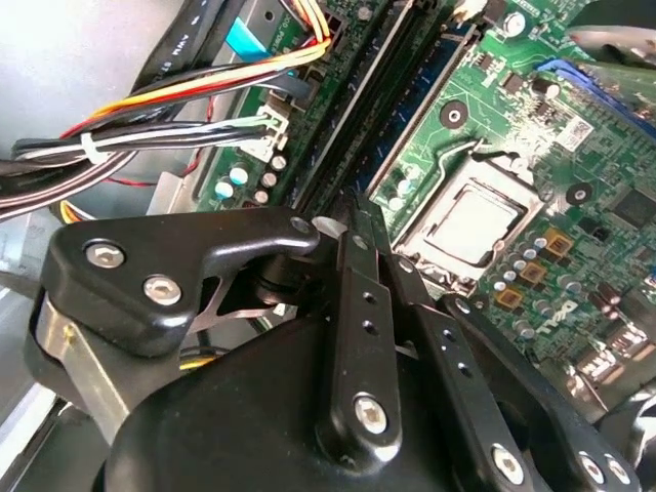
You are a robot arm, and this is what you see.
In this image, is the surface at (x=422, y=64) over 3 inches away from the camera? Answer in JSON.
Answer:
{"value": true}
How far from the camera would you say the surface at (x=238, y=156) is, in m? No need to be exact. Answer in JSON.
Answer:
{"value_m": 0.17}
